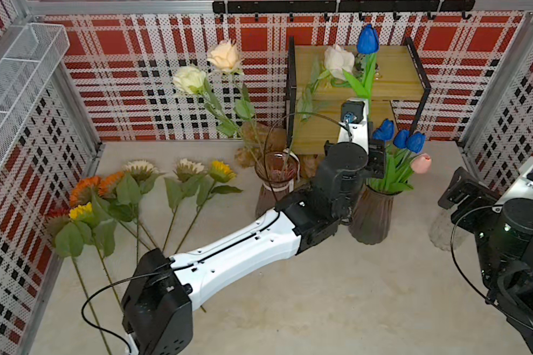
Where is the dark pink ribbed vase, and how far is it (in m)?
(373, 228), 0.961 m
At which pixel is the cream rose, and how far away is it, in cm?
(226, 55), 78.0 cm
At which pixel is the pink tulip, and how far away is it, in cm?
(421, 164), 76.9 cm
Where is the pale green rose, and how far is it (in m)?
(189, 78), 0.801 m
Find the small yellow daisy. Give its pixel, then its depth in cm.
(78, 210), 100.9 cm
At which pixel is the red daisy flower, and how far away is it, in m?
(54, 218), 1.008 m
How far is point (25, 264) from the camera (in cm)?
93.5
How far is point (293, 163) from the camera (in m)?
0.922
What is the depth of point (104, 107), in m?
1.189
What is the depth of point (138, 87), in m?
1.138
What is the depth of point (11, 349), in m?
0.881
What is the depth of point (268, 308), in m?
0.907
